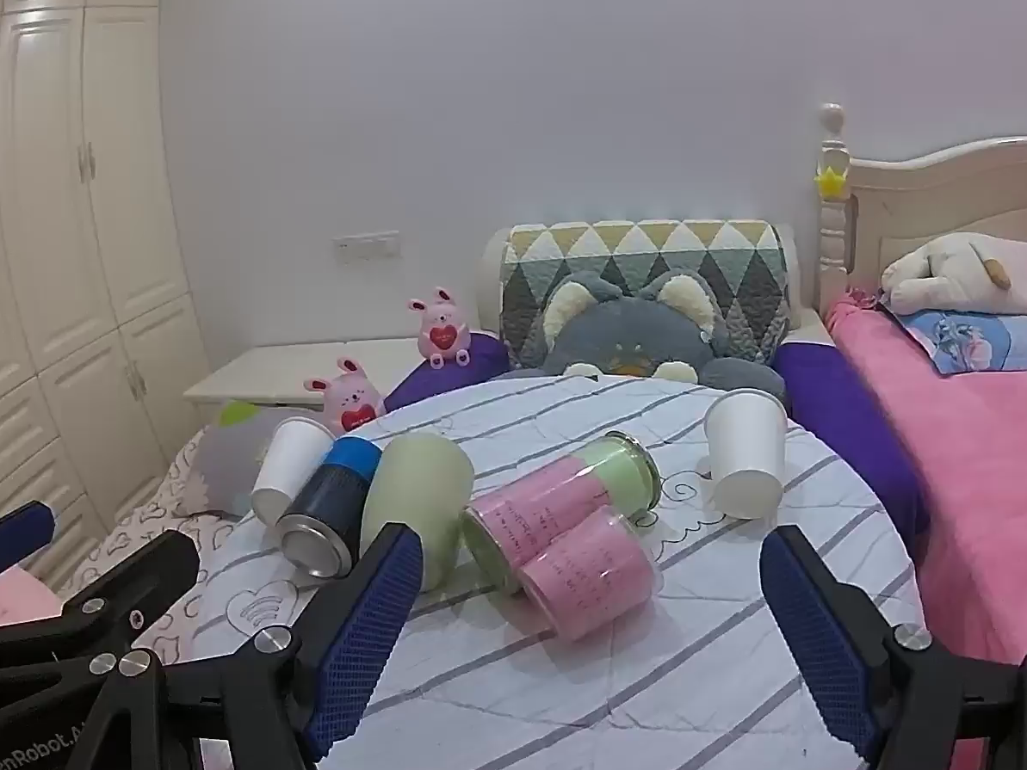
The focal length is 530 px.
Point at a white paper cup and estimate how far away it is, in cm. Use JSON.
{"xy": [749, 423], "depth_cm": 39.0}
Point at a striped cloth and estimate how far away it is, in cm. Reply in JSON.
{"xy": [652, 769], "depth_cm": 20.7}
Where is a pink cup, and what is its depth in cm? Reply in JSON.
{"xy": [596, 571], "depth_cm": 28.0}
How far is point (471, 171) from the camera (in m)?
1.286
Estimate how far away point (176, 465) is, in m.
1.236
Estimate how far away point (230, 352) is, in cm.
172.0
